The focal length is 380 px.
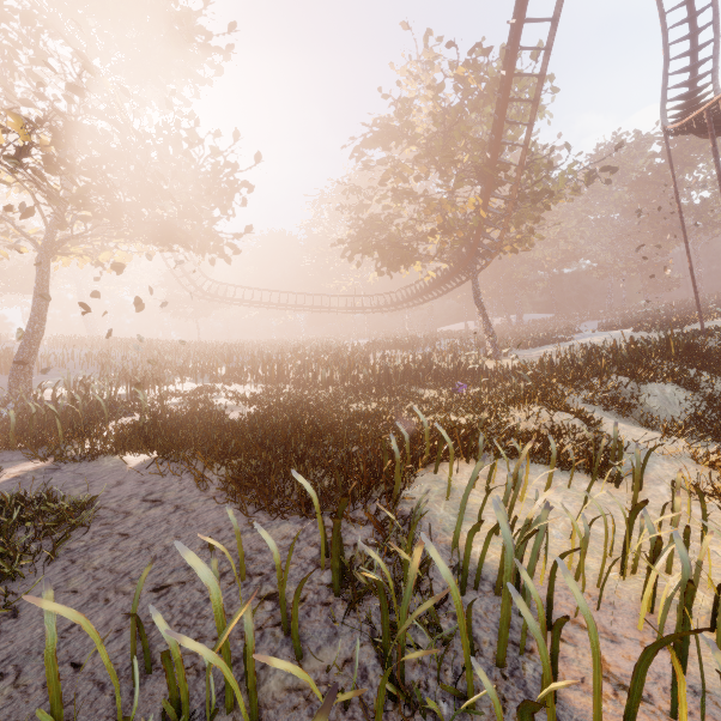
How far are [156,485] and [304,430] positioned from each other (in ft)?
10.1

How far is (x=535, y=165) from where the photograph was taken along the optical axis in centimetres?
1981

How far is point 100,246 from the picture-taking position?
53.7 ft

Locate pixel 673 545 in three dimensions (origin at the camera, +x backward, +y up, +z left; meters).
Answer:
(-3.54, -1.73, -2.93)

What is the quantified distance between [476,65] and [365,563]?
85.6 ft

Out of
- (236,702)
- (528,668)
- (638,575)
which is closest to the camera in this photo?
(236,702)

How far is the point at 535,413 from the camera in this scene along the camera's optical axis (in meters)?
10.1

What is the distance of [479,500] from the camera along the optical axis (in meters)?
5.85

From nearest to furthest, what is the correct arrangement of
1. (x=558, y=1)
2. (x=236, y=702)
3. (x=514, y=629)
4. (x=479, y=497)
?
(x=236, y=702), (x=514, y=629), (x=479, y=497), (x=558, y=1)

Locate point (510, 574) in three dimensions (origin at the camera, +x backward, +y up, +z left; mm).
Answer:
(-2761, -1539, -1087)

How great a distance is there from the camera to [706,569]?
488 cm

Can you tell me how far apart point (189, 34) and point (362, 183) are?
4745cm

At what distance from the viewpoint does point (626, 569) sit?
469 centimetres

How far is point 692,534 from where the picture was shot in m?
5.73

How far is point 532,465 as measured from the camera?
787cm

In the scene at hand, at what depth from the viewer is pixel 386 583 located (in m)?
3.52

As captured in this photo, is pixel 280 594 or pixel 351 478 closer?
pixel 280 594

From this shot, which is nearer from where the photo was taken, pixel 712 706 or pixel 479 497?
pixel 712 706

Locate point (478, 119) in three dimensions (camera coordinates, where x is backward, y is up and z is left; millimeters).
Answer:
(-26451, 16903, -8289)

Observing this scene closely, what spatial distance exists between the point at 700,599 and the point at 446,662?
11.6 ft

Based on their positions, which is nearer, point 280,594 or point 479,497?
point 280,594

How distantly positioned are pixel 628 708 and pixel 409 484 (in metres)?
3.67

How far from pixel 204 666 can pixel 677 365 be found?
1563 cm
